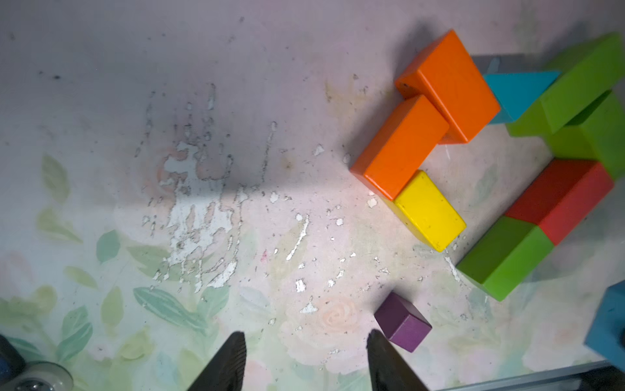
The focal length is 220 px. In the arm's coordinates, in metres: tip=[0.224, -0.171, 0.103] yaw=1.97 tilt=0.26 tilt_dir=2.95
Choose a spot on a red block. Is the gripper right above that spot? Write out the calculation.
Red block: at (558, 210)
Spot straight below the gripper: (292, 241)
Error right in the image: about 0.205 m
Error up in the image: about 0.024 m
Image right, in the arm's axes = (cos(yaw), sin(yaw)) = (cos(1.97), sin(1.97)) = (-0.389, 0.921)
Image up, in the arm's axes = (-sin(yaw), cos(yaw)) = (-0.921, -0.389)
Move = error right * image right + error up * image up = 0.205 * (-0.389, 0.921) + 0.024 * (-0.921, -0.389) = (-0.102, 0.179) m
Target = tip + move = (0.224, -0.171) + (-0.102, 0.179) = (0.122, 0.008) m
Length of the move = sqrt((-0.102)^2 + 0.179^2) = 0.206 m
Lined up (within 0.02 m)? 0.206 >= 0.02, so no
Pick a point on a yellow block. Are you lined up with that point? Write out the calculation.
Yellow block: at (422, 208)
Spot straight below the gripper: (292, 241)
Error right in the image: about 0.091 m
Error up in the image: about 0.030 m
Image right, in the arm's axes = (cos(yaw), sin(yaw)) = (cos(1.97), sin(1.97)) = (-0.389, 0.921)
Image up, in the arm's axes = (-sin(yaw), cos(yaw)) = (-0.921, -0.389)
Move = error right * image right + error up * image up = 0.091 * (-0.389, 0.921) + 0.030 * (-0.921, -0.389) = (-0.063, 0.072) m
Target = tip + move = (0.224, -0.171) + (-0.063, 0.072) = (0.161, -0.099) m
Length of the move = sqrt((-0.063)^2 + 0.072^2) = 0.096 m
Lined up (within 0.02 m)? 0.096 >= 0.02, so no
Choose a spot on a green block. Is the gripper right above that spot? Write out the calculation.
Green block: at (515, 245)
Spot straight below the gripper: (292, 241)
Error right in the image: about 0.180 m
Error up in the image: about -0.003 m
Image right, in the arm's axes = (cos(yaw), sin(yaw)) = (cos(1.97), sin(1.97)) = (-0.389, 0.921)
Image up, in the arm's axes = (-sin(yaw), cos(yaw)) = (-0.921, -0.389)
Move = error right * image right + error up * image up = 0.180 * (-0.389, 0.921) + (-0.003) * (-0.921, -0.389) = (-0.067, 0.167) m
Target = tip + move = (0.224, -0.171) + (-0.067, 0.167) = (0.157, -0.004) m
Length of the move = sqrt((-0.067)^2 + 0.167^2) = 0.180 m
Lined up (within 0.02 m)? 0.180 >= 0.02, so no
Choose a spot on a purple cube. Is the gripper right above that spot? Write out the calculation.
Purple cube: at (404, 326)
Spot straight below the gripper: (292, 241)
Error right in the image: about 0.088 m
Error up in the image: about -0.063 m
Image right, in the arm's axes = (cos(yaw), sin(yaw)) = (cos(1.97), sin(1.97)) = (-0.389, 0.921)
Image up, in the arm's axes = (-sin(yaw), cos(yaw)) = (-0.921, -0.389)
Move = error right * image right + error up * image up = 0.088 * (-0.389, 0.921) + (-0.063) * (-0.921, -0.389) = (0.024, 0.106) m
Target = tip + move = (0.224, -0.171) + (0.024, 0.106) = (0.248, -0.065) m
Length of the move = sqrt(0.024^2 + 0.106^2) = 0.109 m
Lined up (within 0.02 m)? 0.109 >= 0.02, so no
